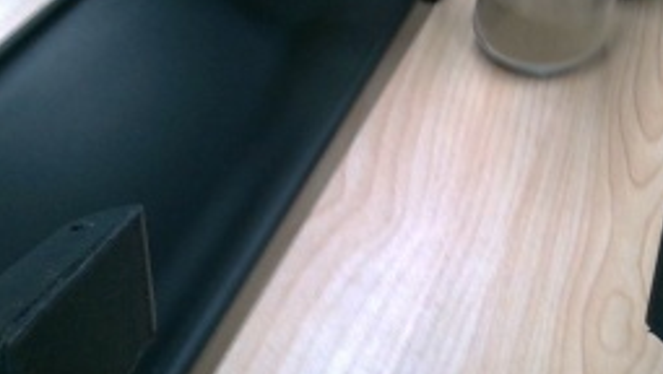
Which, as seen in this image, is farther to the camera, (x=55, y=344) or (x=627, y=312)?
(x=627, y=312)

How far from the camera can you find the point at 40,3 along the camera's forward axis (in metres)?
0.349

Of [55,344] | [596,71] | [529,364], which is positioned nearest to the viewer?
[55,344]

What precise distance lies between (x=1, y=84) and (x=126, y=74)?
0.217ft

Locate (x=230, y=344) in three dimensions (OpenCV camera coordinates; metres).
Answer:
(-0.037, 0.058, 0.207)

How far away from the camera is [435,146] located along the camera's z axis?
0.253 m

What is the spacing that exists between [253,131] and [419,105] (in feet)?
0.259

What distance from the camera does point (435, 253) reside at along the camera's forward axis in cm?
22.3

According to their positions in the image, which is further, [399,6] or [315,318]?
[399,6]

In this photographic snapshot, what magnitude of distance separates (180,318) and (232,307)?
2.0 cm

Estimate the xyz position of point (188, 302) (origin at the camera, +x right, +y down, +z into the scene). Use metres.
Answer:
(-0.053, 0.043, 0.209)

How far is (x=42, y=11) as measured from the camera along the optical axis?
31.8 centimetres

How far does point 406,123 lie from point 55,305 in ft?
0.689

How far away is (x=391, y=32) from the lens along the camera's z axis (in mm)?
280

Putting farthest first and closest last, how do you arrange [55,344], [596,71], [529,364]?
[596,71], [529,364], [55,344]

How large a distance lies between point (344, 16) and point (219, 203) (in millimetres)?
127

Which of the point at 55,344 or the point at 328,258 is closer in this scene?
the point at 55,344

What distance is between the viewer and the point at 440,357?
200 mm

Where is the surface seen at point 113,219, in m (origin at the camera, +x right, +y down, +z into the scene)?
(-0.033, 0.005, 0.086)

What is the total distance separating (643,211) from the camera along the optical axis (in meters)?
0.229

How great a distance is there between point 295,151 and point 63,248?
170mm

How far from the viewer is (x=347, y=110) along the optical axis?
0.833 ft

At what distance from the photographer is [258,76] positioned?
0.278 metres
